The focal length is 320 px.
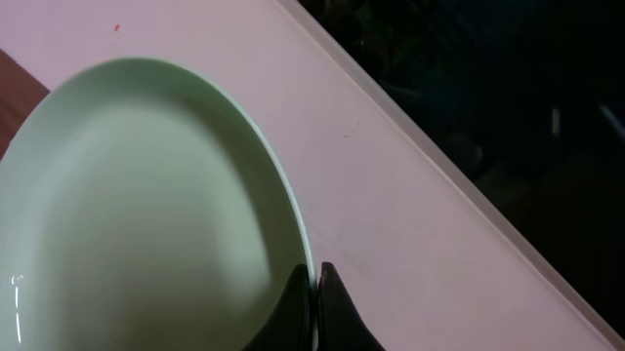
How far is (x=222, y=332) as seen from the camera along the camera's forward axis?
128 mm

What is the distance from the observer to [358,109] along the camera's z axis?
1.589ft

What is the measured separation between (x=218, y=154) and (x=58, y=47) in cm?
53.2

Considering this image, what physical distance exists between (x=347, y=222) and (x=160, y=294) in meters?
0.427

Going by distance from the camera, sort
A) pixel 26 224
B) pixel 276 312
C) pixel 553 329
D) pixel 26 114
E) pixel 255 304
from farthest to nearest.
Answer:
1. pixel 553 329
2. pixel 26 114
3. pixel 26 224
4. pixel 255 304
5. pixel 276 312

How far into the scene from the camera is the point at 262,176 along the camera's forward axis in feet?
0.417

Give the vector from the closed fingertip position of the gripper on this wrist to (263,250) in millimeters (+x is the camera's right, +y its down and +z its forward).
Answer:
(-18, -5, 31)

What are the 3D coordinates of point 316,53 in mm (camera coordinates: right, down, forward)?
(11, -178, 463)

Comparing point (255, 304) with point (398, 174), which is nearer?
point (255, 304)

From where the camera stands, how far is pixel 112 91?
0.137 metres

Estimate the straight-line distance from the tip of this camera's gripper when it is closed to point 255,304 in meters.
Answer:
0.040

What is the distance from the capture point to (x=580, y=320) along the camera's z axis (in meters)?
0.570

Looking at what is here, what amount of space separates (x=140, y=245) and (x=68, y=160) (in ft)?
0.179

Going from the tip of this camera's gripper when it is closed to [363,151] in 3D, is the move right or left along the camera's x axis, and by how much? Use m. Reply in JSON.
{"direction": "right", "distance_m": 0.086}

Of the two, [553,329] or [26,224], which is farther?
[553,329]

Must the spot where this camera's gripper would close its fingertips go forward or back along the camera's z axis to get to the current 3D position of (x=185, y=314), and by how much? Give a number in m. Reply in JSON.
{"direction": "forward", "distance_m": 0.039}

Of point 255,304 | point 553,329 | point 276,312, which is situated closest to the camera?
point 276,312

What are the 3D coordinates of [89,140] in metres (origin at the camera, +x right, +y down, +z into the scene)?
(-0.102, -0.016, 0.146)

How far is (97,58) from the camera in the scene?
0.486 m

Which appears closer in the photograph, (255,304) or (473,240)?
(255,304)

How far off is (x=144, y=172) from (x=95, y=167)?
0.090 feet

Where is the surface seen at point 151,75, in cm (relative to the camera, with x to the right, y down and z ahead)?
(-6.7, -4.2, 13.3)

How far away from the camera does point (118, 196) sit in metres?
0.145

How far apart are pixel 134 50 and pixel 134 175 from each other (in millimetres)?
426

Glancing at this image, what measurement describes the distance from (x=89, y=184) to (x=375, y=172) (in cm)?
42.0

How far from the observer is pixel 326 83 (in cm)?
47.4

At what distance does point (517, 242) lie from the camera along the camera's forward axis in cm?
55.9
